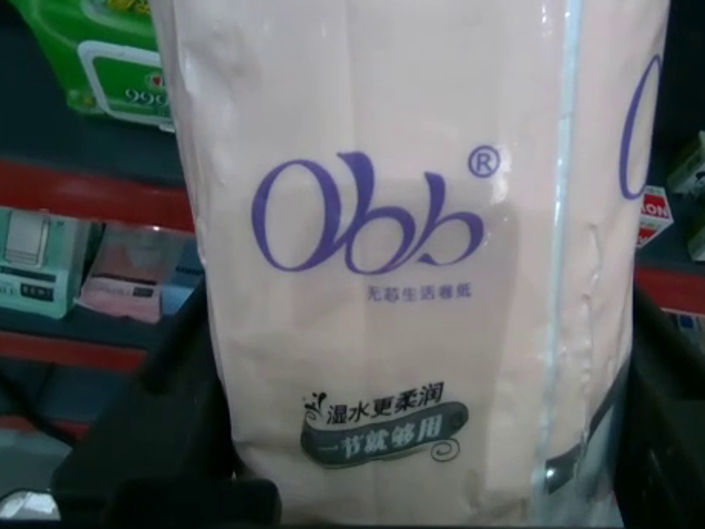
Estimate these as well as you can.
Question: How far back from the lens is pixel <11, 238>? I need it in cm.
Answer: 71.2 cm

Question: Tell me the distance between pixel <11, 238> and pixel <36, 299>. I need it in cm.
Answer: 9.1 cm

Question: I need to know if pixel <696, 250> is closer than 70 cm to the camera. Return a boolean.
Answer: True

